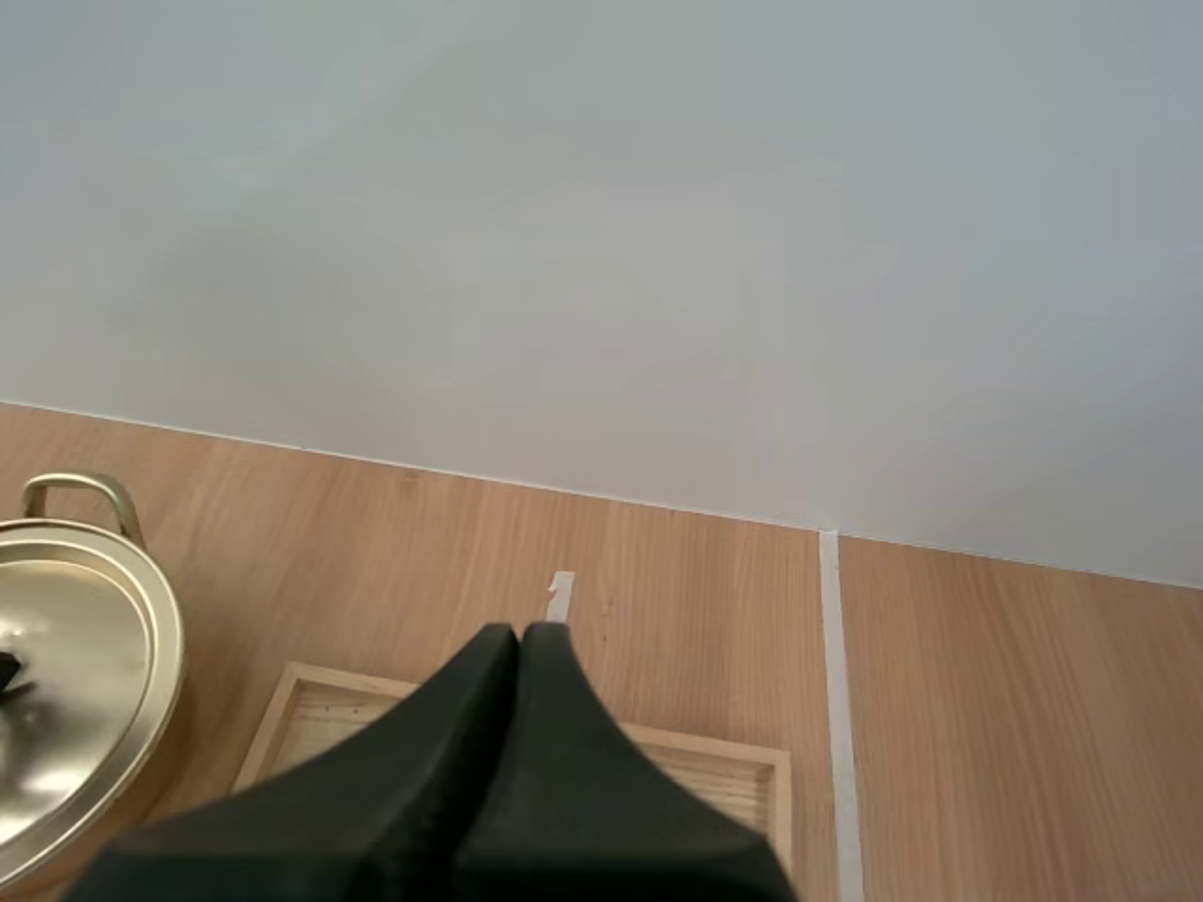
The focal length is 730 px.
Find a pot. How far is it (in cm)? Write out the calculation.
Location: (66, 698)
Edge pixels: (12, 683), (181, 683)
Apparent size = 181 - 12 = 169 px
True size ≈ 6.9 cm
Distance from the camera = focal length × true size / apparent size = 730 × 6.9 / 169 = 29.8 cm
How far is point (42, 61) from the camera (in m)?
0.290
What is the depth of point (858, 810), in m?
0.370
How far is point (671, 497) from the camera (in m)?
0.468
